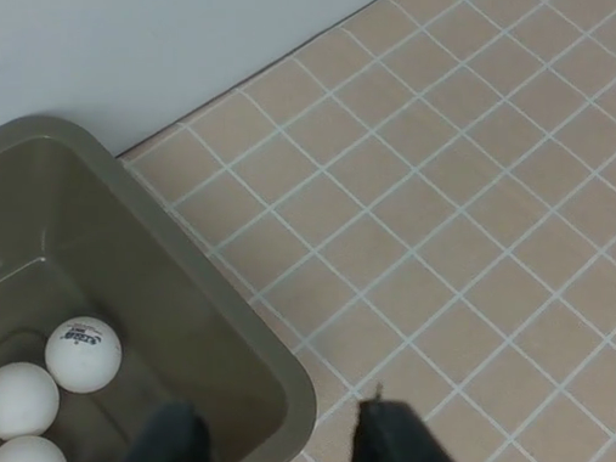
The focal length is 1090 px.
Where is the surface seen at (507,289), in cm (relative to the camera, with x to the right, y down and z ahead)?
(12.2, 3.6, 67.8)

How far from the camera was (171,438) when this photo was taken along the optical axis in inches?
4.10

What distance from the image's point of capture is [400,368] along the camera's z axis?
0.64 metres

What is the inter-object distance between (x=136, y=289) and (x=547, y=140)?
12.45 inches

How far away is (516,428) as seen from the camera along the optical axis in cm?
63.0

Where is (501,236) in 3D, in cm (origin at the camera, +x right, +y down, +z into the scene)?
(12.1, 0.3, 69.8)

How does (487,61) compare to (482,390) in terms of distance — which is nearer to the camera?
(482,390)

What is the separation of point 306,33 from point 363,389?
0.26m

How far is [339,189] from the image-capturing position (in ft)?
2.28

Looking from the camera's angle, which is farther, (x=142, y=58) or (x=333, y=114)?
(x=333, y=114)

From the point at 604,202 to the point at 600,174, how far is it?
0.074ft

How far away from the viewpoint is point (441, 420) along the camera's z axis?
24.56 inches

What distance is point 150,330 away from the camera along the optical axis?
1.927 ft

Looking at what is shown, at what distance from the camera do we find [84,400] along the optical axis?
587 millimetres

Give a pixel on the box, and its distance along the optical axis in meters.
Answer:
(207, 289), 0.536 meters

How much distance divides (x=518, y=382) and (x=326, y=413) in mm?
117

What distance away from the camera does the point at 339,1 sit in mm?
747

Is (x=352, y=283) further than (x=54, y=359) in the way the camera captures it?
Yes
